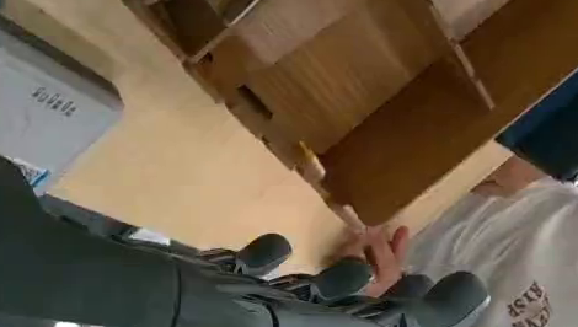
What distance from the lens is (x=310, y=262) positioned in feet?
2.037

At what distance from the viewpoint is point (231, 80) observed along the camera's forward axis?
0.863 feet

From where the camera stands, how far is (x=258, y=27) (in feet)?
0.825

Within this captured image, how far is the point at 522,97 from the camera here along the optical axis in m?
0.270

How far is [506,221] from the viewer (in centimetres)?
83.6

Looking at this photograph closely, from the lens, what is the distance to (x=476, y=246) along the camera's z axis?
845 millimetres

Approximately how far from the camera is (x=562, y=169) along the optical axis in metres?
0.450

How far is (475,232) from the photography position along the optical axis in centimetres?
84.3
